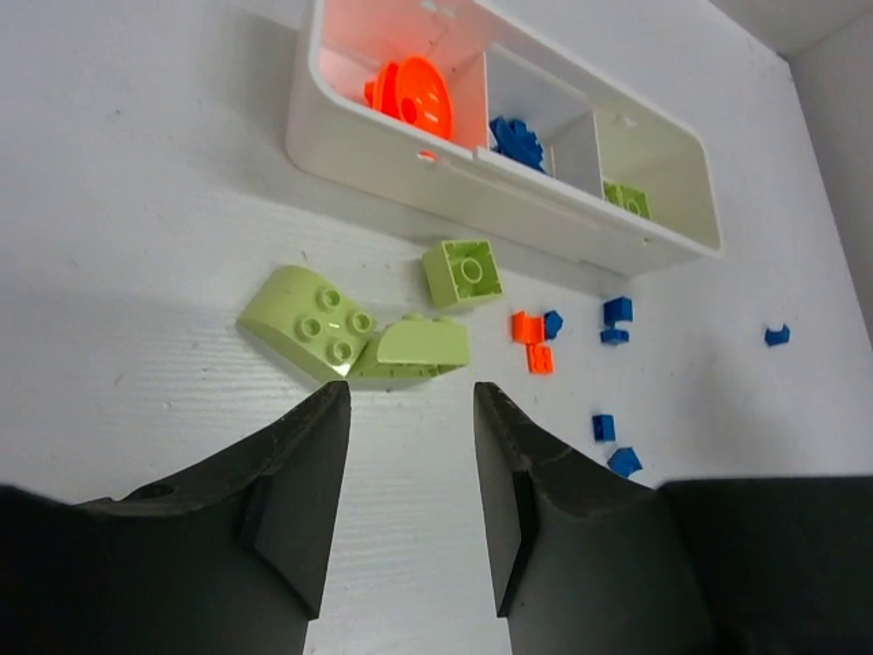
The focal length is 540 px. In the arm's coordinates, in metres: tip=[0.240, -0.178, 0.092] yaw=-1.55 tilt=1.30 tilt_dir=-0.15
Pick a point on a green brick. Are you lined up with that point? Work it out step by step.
Green brick: at (461, 273)
Going straight down, the gripper lands at: (308, 441)
Offset right in the image ~ 0.063 m
Offset up in the image ~ 0.085 m
Image right, in the arm's axes = (cos(yaw), sin(yaw)) = (cos(-1.55), sin(-1.55)) = (0.021, -1.000)
Image up, in the arm's axes = (-sin(yaw), cos(yaw)) = (1.000, 0.021)
Move = offset right * image right + offset up * image up = 0.063 * (0.021, -1.000) + 0.085 * (1.000, 0.021) = (0.086, -0.061) m
Goal = tip + move = (0.240, -0.178) + (0.086, -0.061) = (0.326, -0.239) m
Length of the move = sqrt(0.086**2 + (-0.061)**2) = 0.105 m
Lined up (within 0.02 m)? 0.105 >= 0.02, so no
